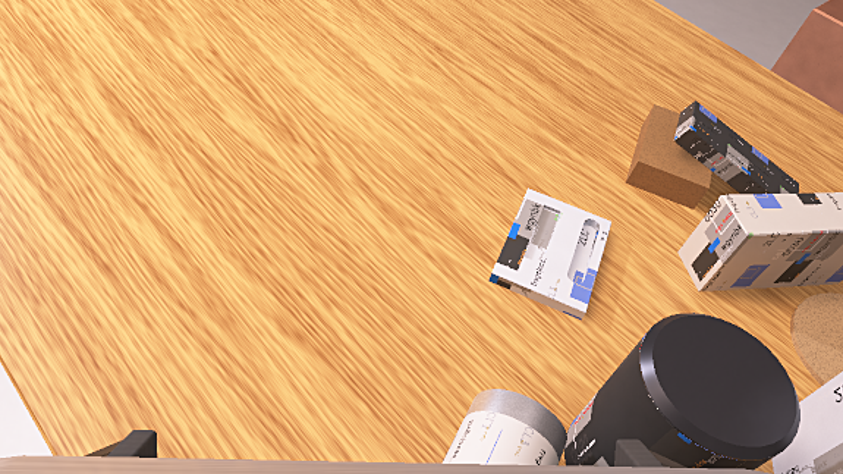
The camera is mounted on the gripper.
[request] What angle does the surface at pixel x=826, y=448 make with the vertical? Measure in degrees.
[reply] ~0 deg.
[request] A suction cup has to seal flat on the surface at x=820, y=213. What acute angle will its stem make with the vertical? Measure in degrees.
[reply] ~0 deg.
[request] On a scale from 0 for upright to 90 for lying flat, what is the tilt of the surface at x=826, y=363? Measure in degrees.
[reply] ~90 deg.
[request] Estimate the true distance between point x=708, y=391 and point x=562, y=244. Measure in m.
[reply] ~0.19 m.
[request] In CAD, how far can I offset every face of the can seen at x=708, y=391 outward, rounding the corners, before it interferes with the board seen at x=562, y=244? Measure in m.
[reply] ~0.06 m.
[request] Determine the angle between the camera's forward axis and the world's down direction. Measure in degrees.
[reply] ~42 deg.
